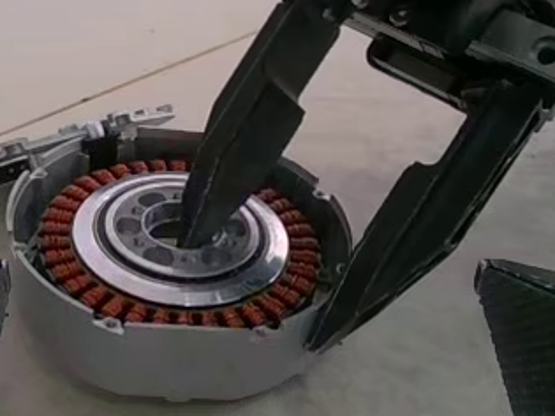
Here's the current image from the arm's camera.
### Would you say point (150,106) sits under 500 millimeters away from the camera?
yes

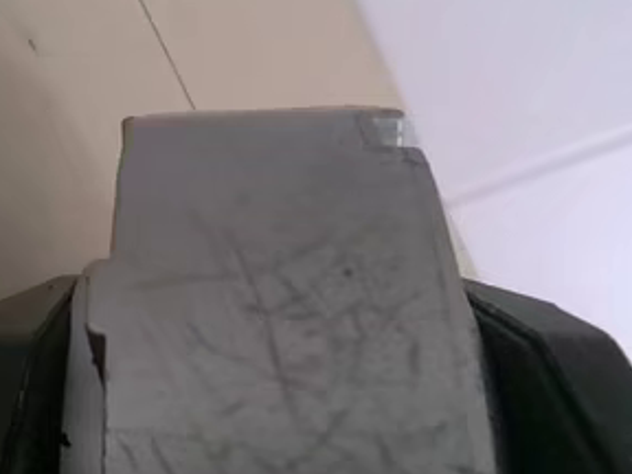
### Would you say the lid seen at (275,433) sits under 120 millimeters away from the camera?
yes

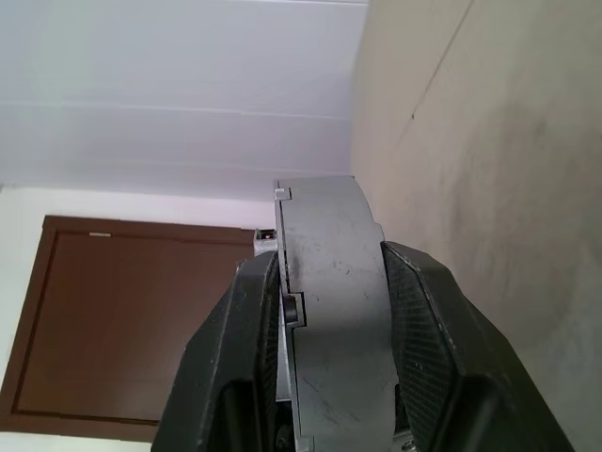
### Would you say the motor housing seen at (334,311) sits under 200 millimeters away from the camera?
yes

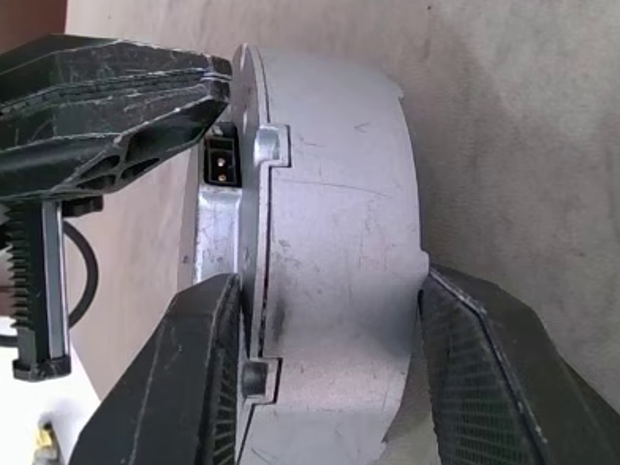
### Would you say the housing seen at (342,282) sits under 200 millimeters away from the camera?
yes

